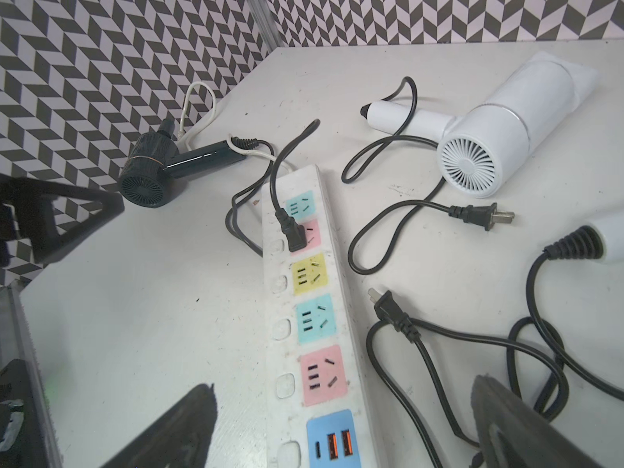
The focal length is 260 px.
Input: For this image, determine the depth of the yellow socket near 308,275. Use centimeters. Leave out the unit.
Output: 24.1
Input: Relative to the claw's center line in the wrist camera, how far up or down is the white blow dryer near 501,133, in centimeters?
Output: 6.8 up
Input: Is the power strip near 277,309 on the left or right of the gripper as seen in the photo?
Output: left
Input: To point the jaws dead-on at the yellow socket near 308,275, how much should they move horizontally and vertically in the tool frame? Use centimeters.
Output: 2.2 to the left, then 4.5 down
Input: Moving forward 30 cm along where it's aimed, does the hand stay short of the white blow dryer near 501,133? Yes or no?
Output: no
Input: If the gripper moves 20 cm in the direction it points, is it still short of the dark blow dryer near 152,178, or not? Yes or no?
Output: yes
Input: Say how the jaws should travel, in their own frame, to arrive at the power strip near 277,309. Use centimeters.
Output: 5.0 to the left, then 6.6 down, then 12.3 forward
